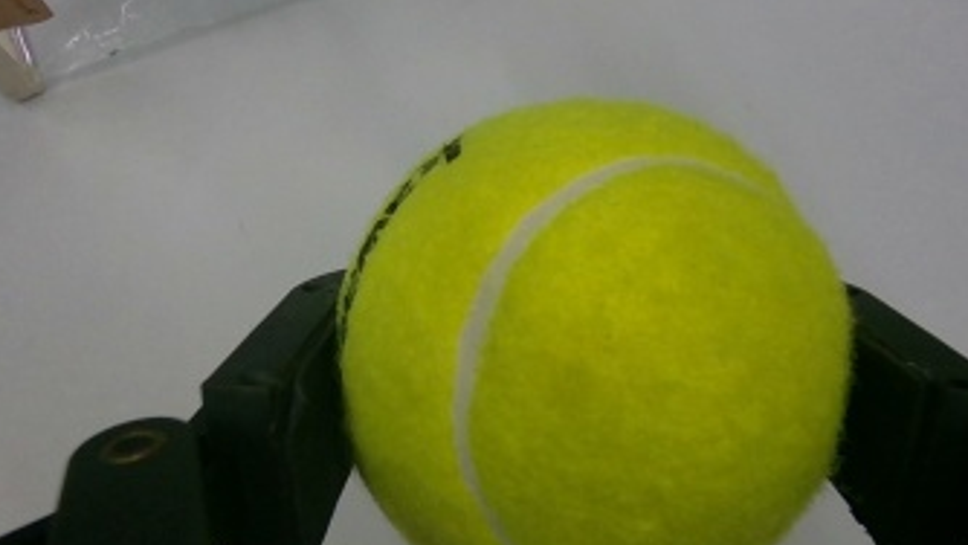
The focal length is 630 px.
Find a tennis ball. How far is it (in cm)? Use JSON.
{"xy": [595, 311], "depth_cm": 6.0}
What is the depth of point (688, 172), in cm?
6.8
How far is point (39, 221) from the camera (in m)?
0.20
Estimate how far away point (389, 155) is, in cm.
21.3
